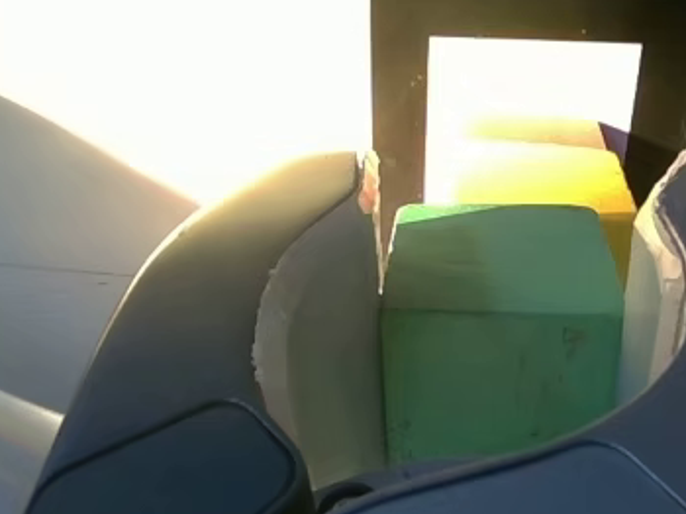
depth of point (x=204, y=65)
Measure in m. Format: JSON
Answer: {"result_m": 0.242}
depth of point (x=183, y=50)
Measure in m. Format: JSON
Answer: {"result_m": 0.241}
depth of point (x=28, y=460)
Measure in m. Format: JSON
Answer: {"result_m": 0.353}
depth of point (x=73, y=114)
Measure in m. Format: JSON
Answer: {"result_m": 0.260}
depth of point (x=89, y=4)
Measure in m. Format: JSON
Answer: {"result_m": 0.239}
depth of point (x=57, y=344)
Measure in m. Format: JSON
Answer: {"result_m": 0.314}
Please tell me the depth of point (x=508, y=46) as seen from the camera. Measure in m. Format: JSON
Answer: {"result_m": 0.222}
